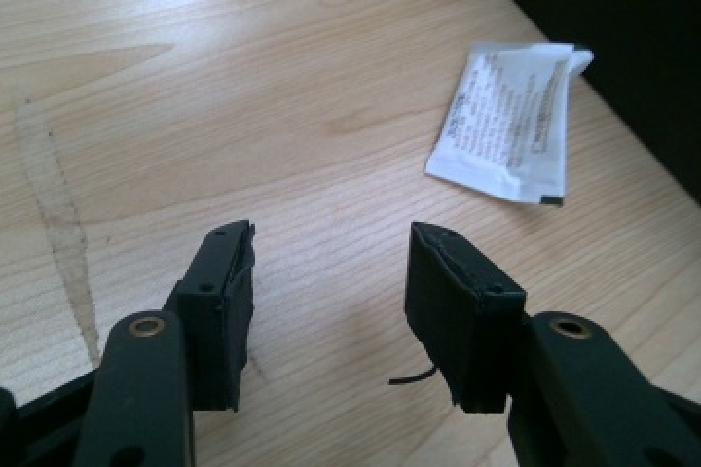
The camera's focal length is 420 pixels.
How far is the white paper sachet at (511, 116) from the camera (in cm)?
14.0
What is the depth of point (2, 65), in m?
0.138
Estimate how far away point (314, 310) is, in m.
0.122
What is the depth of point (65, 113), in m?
0.134
